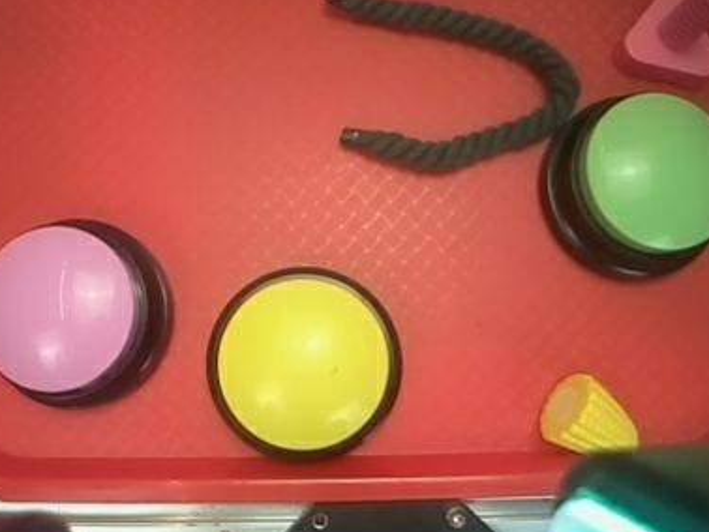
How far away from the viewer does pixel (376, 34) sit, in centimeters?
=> 31.3 centimeters
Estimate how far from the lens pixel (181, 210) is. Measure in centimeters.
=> 29.1 centimeters
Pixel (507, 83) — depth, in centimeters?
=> 31.2 centimeters
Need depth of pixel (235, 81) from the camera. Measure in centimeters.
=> 30.4 centimeters
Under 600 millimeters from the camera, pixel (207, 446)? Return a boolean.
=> True
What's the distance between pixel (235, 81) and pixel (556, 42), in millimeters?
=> 160 millimeters
